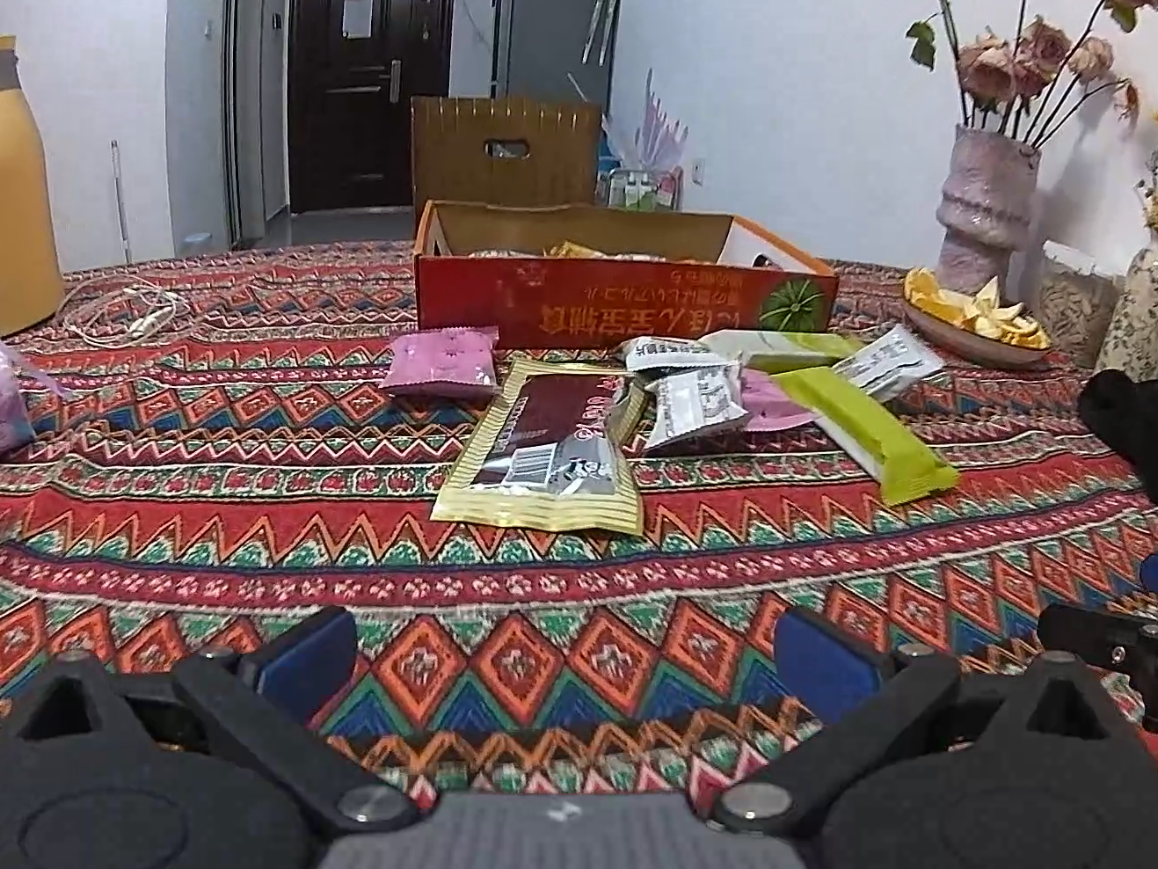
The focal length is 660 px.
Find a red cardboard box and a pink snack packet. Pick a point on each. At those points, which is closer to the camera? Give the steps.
Red cardboard box: pixel (760, 283), depth ≈ 46.7 cm
Pink snack packet: pixel (438, 362), depth ≈ 39.4 cm
Compare the depths: 39.4 < 46.7
Closer to the camera: pink snack packet
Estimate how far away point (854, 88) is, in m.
1.105
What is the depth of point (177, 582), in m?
0.240
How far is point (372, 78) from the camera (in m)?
3.941
